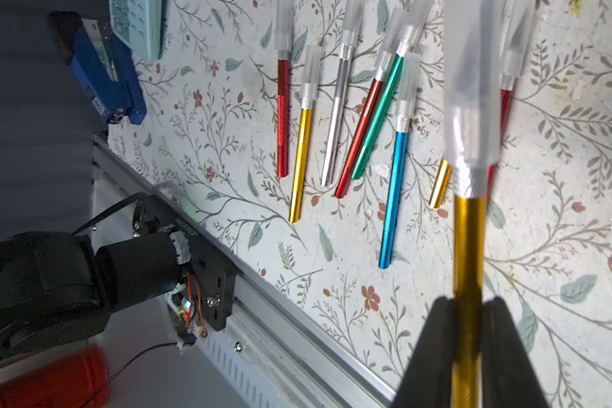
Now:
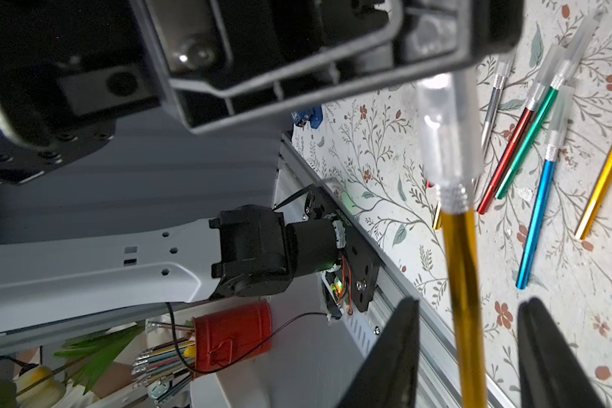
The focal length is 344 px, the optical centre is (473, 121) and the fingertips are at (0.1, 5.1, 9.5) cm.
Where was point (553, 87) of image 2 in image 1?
[399, 54]
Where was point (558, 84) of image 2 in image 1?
[403, 51]
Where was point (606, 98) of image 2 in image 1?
[450, 63]
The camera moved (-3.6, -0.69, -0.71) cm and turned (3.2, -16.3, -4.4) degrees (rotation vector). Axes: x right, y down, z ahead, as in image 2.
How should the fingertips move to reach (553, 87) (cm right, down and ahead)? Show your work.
Same point in image 1: (399, 54)
Lens distortion: small
Corrected for the turn = (399, 54) rotated by (-3.2, 16.3, 4.4) degrees = (503, 73)
Disparity in x = 503 - 553 = -50 px
Pixels from centre = 503 - 473 = 30 px
Depth = (focal length * move right - pixels from centre * move ahead) / disparity = (344 * (-3.6) - 30 * (-0.71)) / (-50) = (-1238.4 - (-21.3)) / (-50) = -1217.1 / (-50) = 24.3 cm
Right of the camera = (x - centre x) * depth / focal length = (553 - 473) * 24.3 / 344 = 5.7 cm
Down from the camera = (y - centre y) * depth / focal length = (87 - 121) * 24.3 / 344 = -2.4 cm
Offset = (right, down, depth) - fingertips = (5.7, -2.4, 24.3) - (0.1, 5.1, 9.5) = (5.6, -7.5, 14.8) cm
Between the fingers? no
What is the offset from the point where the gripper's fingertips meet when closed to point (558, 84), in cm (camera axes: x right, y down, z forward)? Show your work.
Same point in image 1: (403, 51)
Lens distortion: small
Corrected for the turn = (403, 51) rotated by (-3.2, 16.3, 4.4) degrees = (507, 70)
Disparity in x = 507 - 558 = -51 px
Pixels from centre = 507 - 473 = 34 px
Depth = (focal length * move right - pixels from centre * move ahead) / disparity = (344 * (-3.6) - 34 * (-0.71)) / (-51) = (-1238.4 - (-24.14)) / (-51) = -1214.26 / (-51) = 23.8 cm
Right of the camera: about 5.9 cm
Down from the camera: about -2.4 cm
Offset = (right, down, depth) - fingertips = (5.9, -2.4, 23.8) - (0.1, 5.1, 9.5) = (5.8, -7.5, 14.3) cm
Between the fingers? no
